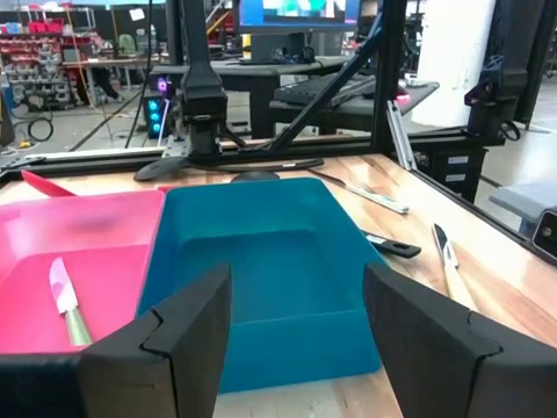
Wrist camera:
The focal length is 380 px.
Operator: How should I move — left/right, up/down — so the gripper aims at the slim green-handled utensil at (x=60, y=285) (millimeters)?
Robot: 231 mm to the left, 156 mm down
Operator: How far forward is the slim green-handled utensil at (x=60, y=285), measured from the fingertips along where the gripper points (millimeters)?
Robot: 255 mm
